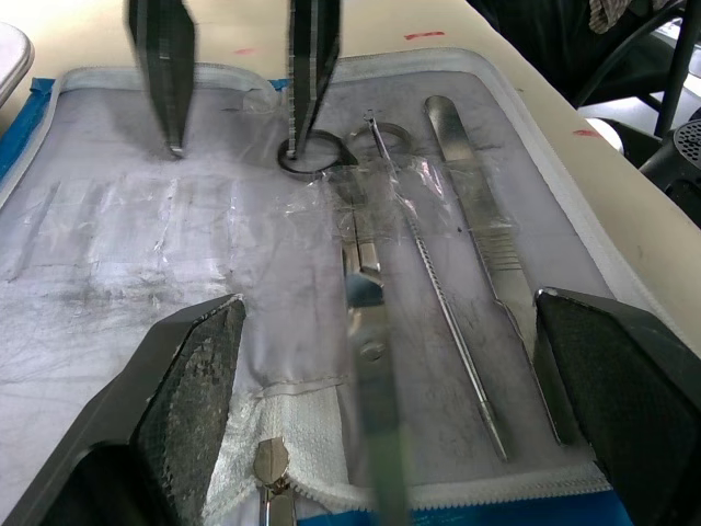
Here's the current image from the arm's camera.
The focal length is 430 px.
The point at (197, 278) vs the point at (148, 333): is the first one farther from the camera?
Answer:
yes
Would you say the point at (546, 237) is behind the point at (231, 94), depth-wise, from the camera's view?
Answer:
no
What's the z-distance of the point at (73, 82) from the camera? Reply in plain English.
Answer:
The depth is 16.5 centimetres.
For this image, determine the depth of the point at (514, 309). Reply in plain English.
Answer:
About 10.2 centimetres from the camera.
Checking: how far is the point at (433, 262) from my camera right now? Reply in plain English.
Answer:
Roughly 11.3 centimetres from the viewpoint.
